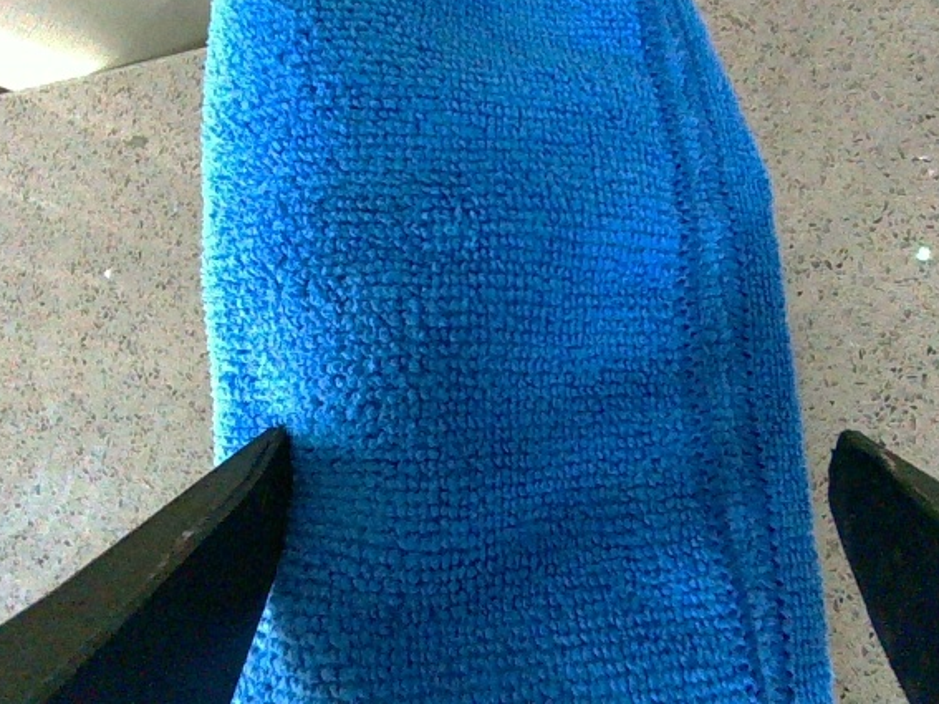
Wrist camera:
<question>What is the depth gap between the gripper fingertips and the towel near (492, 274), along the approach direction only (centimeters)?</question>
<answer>1.3 cm.</answer>
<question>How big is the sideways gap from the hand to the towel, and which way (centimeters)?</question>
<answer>1.0 cm to the left.</answer>
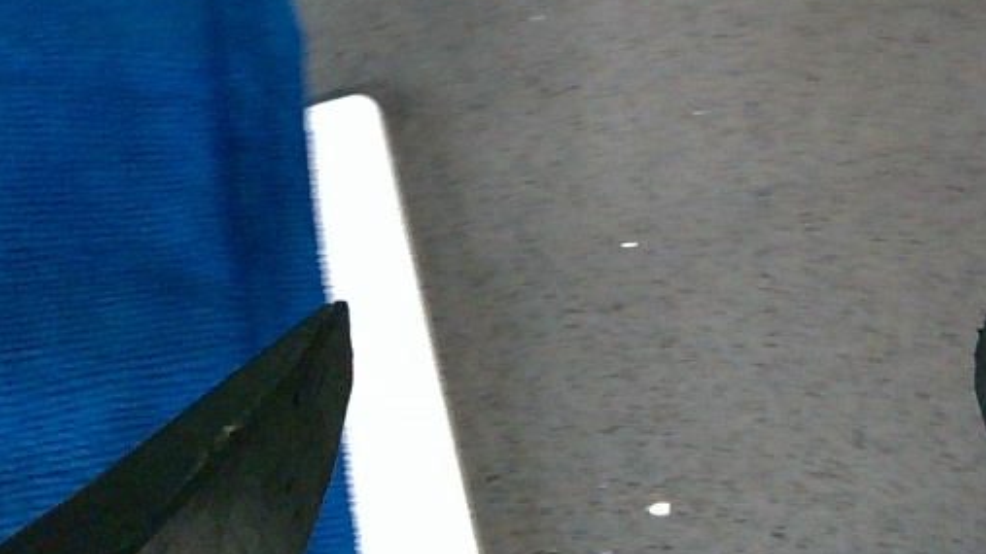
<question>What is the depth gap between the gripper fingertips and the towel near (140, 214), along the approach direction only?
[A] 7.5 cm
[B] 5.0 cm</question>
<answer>[A] 7.5 cm</answer>
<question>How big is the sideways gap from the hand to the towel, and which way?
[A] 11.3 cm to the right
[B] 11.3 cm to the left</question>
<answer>[B] 11.3 cm to the left</answer>
